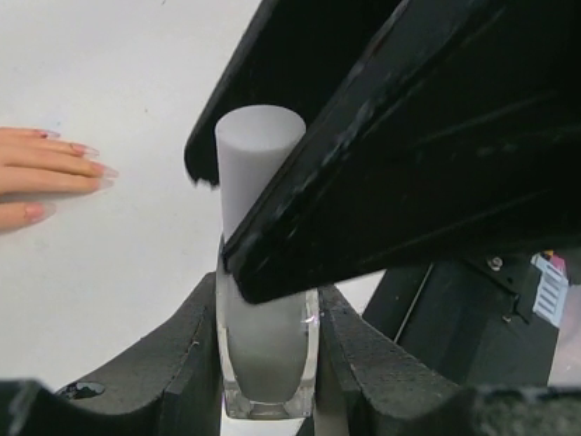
How far is it from the surface at column 487, row 152 over to the surface at column 569, row 209? Report lengths in centimetres. Answer: My estimate is 1.8 cm.
Okay, the surface at column 145, row 241 versus the surface at column 420, row 274: which one's closer to the camera? Answer: The surface at column 145, row 241 is closer to the camera.
I need the actual distance from the surface at column 145, row 241 to the surface at column 341, row 121, not the on-screen one. Report lengths in centimetres. Answer: 36.6 cm
What is the distance between the surface at column 487, row 324 and the surface at column 228, row 124, measured point to point? Report lengths in centimetres. Answer: Somewhere around 44.8 cm.
distance camera the surface at column 569, row 209
Report lengths in centimetres. Answer: Estimated at 8.7 cm.
Camera-to-surface at column 487, row 324 range? Report lengths in centimetres. Answer: Its depth is about 49.0 cm.
Guess how far the surface at column 228, row 124 is from the lens. Report lengths in centimetres. Answer: Maybe 9.8 cm.
